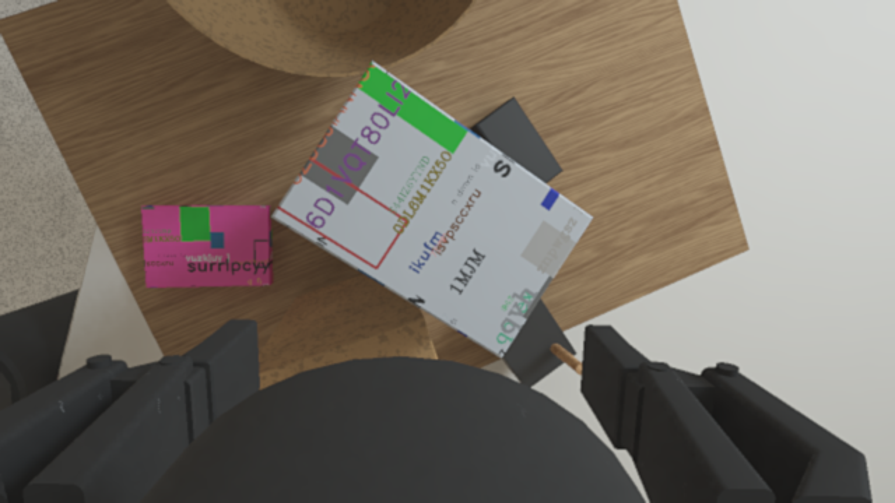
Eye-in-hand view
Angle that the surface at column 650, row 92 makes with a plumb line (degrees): 90 deg
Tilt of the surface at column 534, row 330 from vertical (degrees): 90 deg
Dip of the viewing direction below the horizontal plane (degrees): 79 deg
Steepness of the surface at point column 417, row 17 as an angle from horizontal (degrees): 59 deg
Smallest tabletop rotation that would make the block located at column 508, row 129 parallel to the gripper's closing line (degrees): 53 deg
